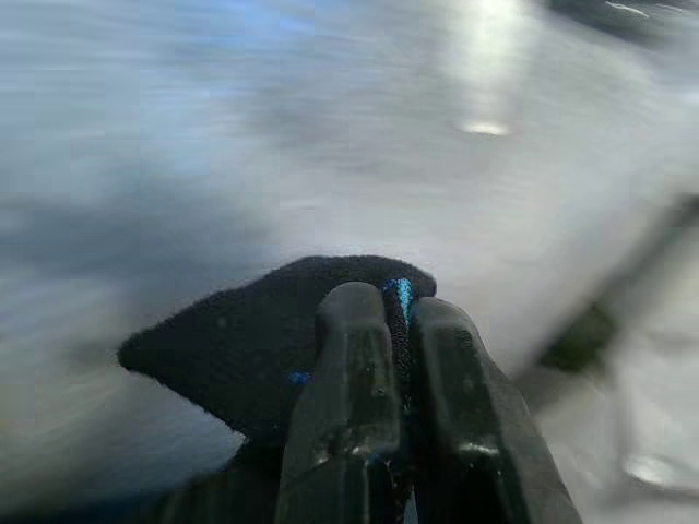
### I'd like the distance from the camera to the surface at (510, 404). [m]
0.065

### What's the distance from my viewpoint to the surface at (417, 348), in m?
0.076

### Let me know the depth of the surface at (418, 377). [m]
0.072

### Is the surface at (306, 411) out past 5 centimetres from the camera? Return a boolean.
true

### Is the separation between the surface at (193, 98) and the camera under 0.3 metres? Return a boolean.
true

